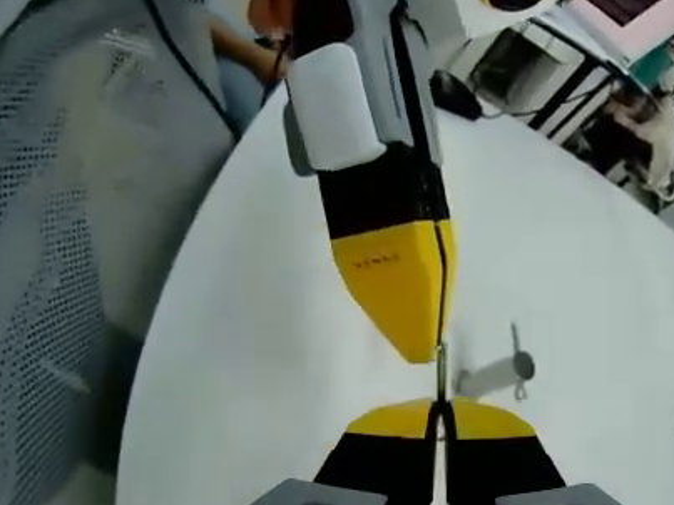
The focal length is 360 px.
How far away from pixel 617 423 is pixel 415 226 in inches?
13.93

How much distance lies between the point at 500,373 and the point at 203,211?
0.756ft

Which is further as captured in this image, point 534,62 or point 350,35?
point 534,62

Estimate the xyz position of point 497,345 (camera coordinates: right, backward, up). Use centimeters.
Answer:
(12.9, -26.2, -7.8)

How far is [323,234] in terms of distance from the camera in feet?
0.89

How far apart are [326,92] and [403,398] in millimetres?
199

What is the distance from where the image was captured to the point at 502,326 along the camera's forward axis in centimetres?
27.4

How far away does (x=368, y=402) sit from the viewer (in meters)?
0.21

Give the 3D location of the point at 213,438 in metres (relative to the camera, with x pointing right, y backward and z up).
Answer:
(-0.078, -0.175, -0.104)

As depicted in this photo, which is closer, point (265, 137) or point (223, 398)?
point (223, 398)

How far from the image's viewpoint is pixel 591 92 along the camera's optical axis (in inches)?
53.70

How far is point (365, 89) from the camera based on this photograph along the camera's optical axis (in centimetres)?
8.3

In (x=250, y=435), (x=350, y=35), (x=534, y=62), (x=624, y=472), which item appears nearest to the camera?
(x=350, y=35)

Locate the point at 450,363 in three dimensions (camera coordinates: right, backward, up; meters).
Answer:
(0.081, -0.243, -0.083)

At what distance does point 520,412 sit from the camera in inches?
9.22

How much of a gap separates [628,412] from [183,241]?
0.46 meters

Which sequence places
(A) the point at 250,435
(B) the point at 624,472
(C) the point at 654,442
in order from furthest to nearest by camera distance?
(C) the point at 654,442 > (B) the point at 624,472 > (A) the point at 250,435

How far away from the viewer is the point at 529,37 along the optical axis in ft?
4.75

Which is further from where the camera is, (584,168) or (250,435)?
(584,168)

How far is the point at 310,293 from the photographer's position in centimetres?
24.2

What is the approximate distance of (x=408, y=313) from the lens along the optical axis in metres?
0.10

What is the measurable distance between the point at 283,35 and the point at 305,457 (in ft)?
0.72

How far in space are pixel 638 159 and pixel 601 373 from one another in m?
2.23
